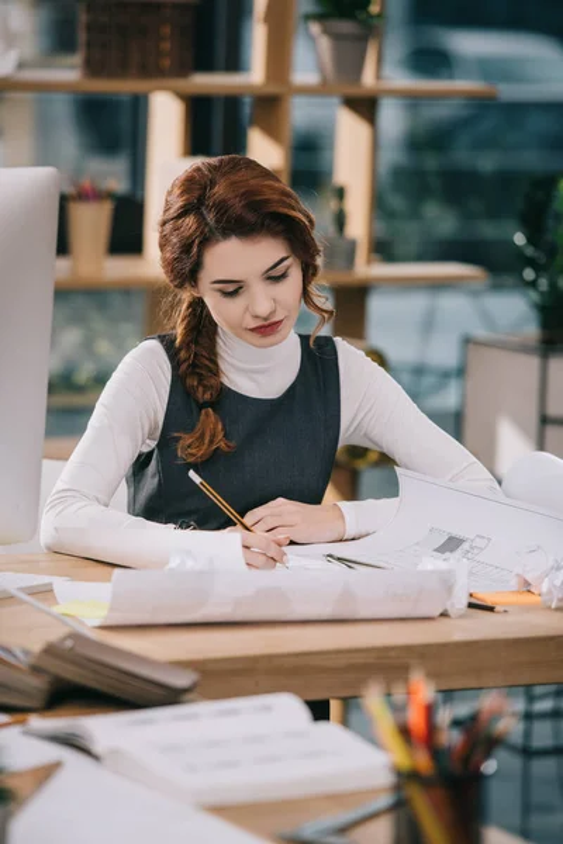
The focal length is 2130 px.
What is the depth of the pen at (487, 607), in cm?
257.2
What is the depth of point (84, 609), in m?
2.484
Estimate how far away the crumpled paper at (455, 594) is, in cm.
252.6
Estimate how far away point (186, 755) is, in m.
1.832
